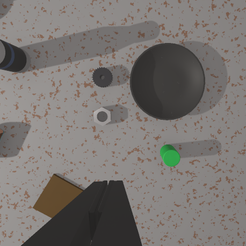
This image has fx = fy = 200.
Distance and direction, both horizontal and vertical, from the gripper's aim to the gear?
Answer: left 3 inches, up 3 inches
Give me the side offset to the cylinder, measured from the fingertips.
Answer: right 3 inches
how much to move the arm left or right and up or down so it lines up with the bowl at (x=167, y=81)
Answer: right 3 inches, up 3 inches
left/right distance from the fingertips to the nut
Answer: left 3 inches
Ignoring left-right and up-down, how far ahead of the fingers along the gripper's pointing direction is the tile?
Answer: 11 inches
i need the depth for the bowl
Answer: 16 inches
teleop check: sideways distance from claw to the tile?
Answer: left 6 inches
